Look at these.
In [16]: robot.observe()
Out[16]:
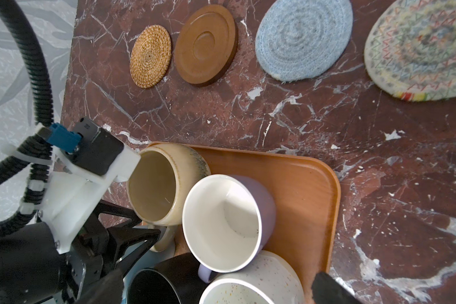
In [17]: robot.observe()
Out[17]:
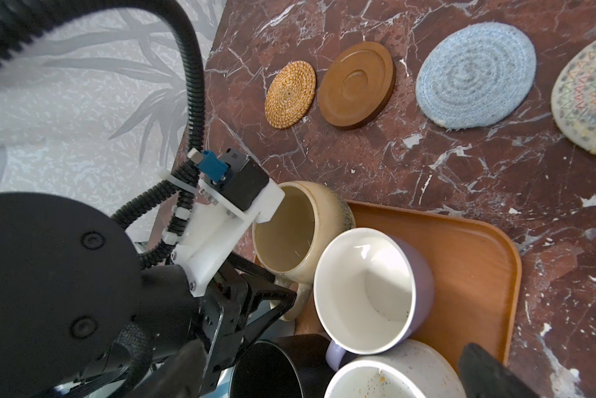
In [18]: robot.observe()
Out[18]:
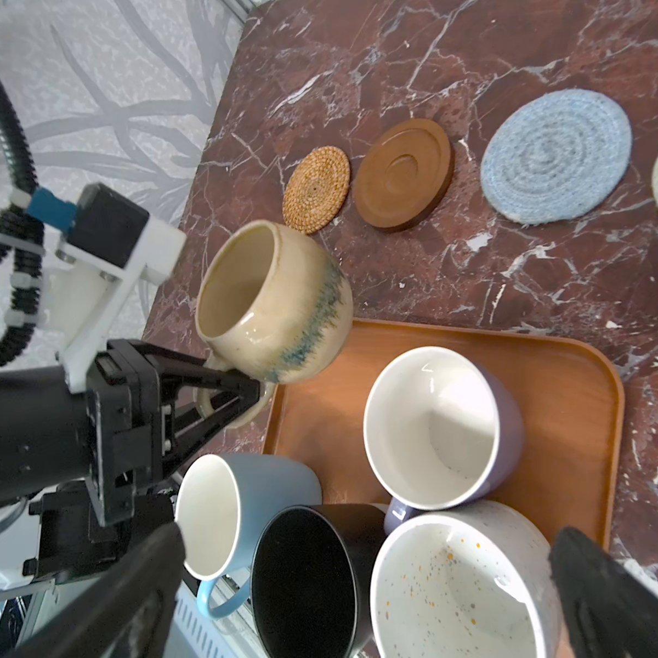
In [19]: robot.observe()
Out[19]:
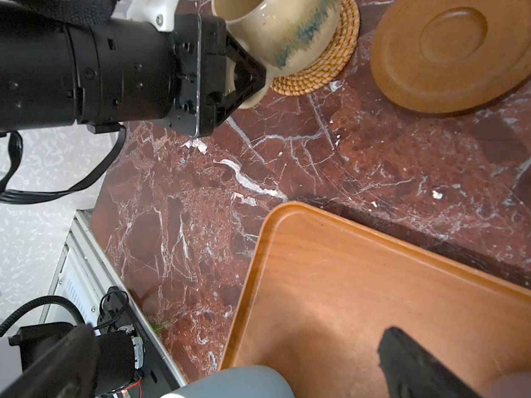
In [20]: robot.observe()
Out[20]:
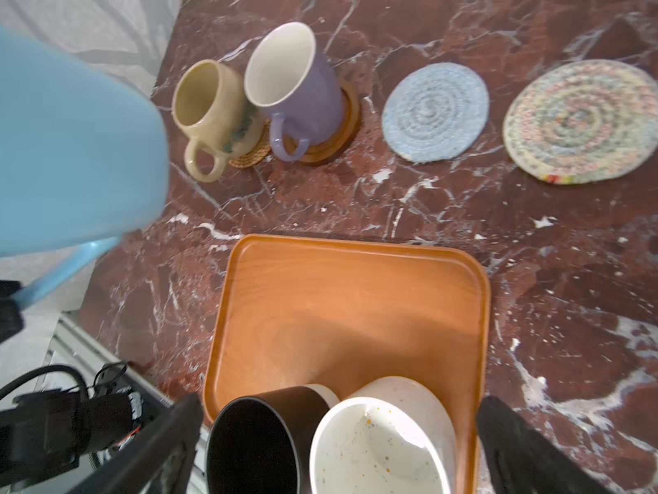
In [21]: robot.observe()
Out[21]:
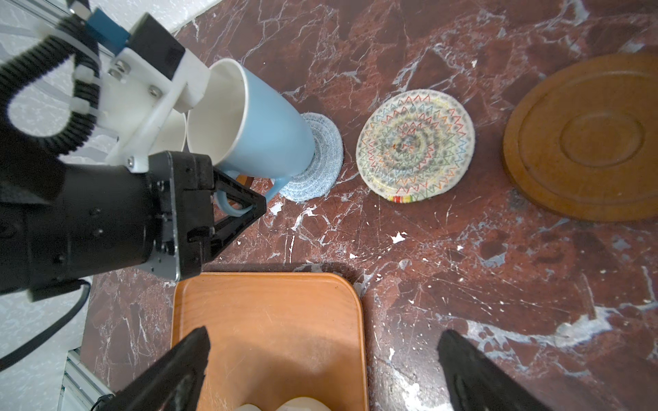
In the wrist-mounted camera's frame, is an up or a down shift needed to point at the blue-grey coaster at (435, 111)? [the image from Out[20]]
Up
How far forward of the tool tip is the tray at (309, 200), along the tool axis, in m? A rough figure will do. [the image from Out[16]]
0.12m
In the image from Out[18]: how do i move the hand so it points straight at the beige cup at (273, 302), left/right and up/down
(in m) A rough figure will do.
Left: 0.05m / up: 0.00m
